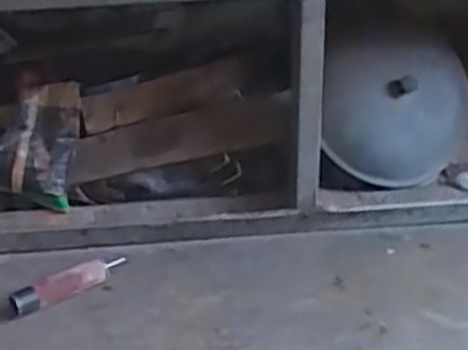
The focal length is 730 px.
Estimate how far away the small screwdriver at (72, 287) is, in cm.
98.0
